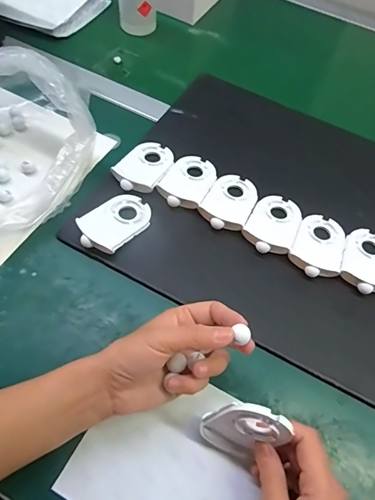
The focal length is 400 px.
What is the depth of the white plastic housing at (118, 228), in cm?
46.1
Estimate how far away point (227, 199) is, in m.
0.483
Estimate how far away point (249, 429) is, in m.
0.311
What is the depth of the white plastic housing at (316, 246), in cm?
47.2
